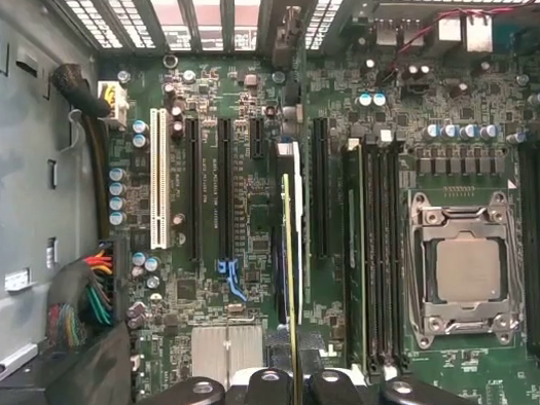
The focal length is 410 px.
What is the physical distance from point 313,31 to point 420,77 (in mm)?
88

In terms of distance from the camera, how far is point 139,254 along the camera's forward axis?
25.1 centimetres

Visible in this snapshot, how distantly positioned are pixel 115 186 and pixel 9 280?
9.9 centimetres

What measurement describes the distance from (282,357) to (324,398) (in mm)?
40

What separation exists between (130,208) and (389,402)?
0.648 ft

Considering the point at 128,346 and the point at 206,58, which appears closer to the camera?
the point at 128,346

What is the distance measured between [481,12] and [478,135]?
0.08 meters

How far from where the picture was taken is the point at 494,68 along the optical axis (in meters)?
0.28

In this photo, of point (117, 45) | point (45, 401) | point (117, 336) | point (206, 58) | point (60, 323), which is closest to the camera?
point (45, 401)

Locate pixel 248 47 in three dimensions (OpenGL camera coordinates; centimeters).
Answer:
(-1.4, 9.8, -25.6)

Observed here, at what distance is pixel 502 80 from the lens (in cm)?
28.0

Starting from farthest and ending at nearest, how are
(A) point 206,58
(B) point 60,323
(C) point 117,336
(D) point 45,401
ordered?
(A) point 206,58
(C) point 117,336
(B) point 60,323
(D) point 45,401

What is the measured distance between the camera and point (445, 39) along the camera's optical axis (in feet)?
0.81

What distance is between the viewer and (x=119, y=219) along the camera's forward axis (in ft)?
0.82

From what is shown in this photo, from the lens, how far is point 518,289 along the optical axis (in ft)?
0.90

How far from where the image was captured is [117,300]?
235 mm

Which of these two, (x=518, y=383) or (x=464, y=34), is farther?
(x=518, y=383)

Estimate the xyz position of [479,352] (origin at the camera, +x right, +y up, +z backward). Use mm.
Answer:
(140, -100, -273)

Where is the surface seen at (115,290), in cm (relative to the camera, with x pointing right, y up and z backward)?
(-8.9, -5.0, -23.4)

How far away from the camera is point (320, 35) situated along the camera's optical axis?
0.775 ft

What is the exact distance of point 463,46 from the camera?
0.821 feet

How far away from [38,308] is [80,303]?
26 mm

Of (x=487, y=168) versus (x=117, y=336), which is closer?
(x=117, y=336)
